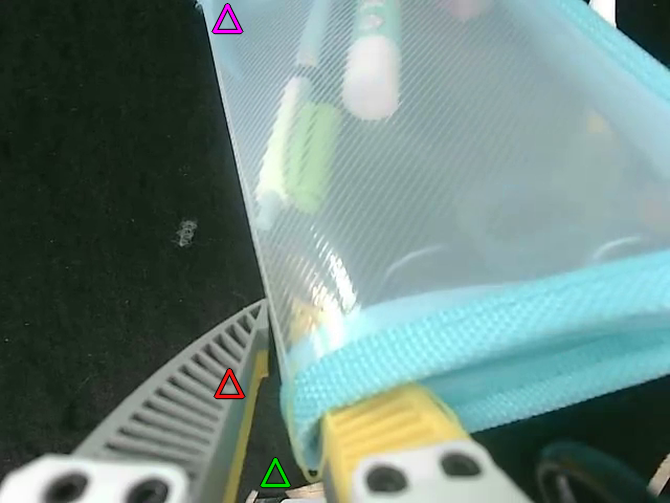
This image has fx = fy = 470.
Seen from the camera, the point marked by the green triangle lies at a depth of 25.0 cm.
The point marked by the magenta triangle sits 21.7 cm from the camera.
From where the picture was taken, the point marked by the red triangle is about 10.2 cm away.
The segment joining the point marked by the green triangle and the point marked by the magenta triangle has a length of 22.4 cm.
